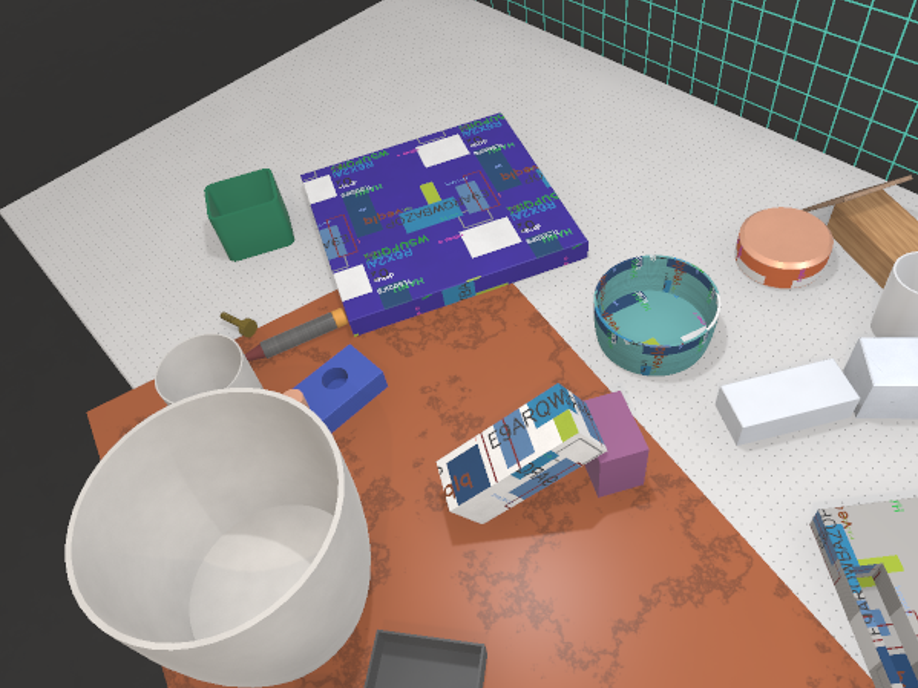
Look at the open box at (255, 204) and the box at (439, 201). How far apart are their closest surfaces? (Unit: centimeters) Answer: About 2.8 centimetres.
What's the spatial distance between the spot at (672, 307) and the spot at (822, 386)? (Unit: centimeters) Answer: About 15.8 centimetres.
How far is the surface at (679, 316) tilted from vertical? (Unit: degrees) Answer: About 90 degrees.
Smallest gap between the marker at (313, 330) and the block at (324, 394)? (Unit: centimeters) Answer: About 4.2 centimetres.
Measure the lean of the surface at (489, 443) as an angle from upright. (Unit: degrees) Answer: About 59 degrees.
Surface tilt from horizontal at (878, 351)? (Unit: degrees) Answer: About 0 degrees.
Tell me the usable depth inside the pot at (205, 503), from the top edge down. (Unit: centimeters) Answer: About 14.7 centimetres.
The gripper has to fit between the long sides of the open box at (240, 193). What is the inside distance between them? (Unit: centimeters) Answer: About 5.7 centimetres.
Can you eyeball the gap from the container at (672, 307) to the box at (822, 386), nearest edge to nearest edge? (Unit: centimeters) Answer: About 4.1 centimetres.
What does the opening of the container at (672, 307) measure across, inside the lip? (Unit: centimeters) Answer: About 10.6 centimetres.
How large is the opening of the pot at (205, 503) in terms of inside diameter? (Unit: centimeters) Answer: About 17.4 centimetres.
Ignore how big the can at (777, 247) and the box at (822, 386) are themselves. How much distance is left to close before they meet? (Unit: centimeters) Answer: About 10.3 centimetres.
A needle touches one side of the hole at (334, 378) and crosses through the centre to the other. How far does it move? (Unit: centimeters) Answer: About 2.5 centimetres.
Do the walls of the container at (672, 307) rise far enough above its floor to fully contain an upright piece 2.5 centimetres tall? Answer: Yes.
